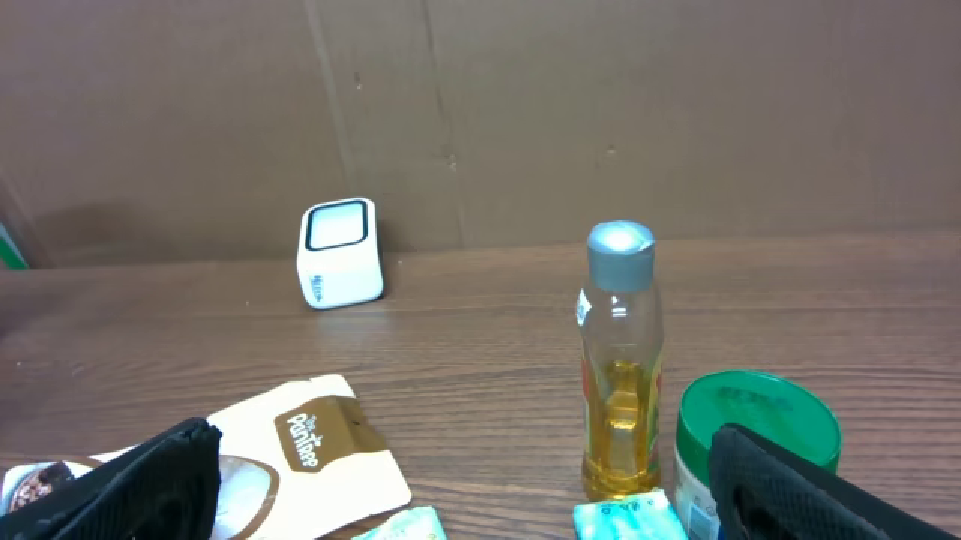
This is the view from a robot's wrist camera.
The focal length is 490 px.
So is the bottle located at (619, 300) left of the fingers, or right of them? Right.
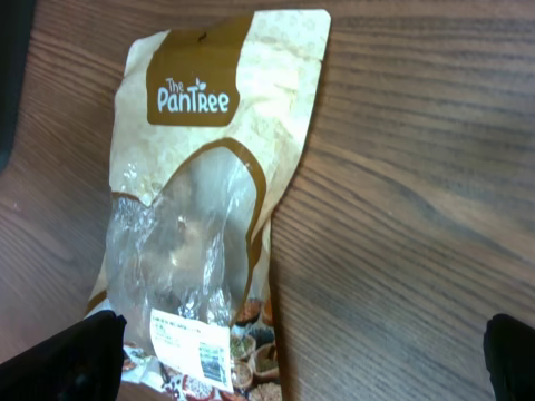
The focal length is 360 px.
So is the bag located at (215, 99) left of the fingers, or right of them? Left.
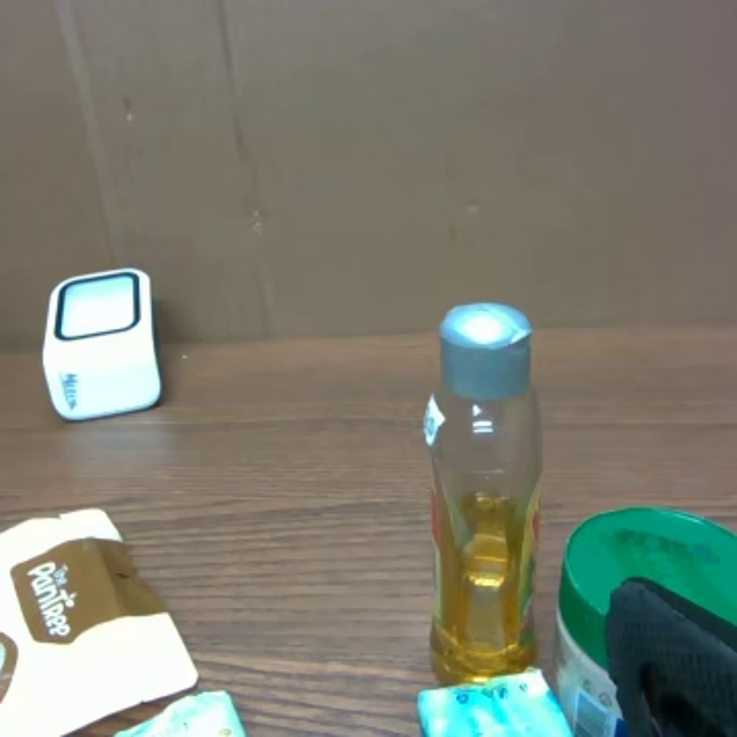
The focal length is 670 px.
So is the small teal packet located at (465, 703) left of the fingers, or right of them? Right.
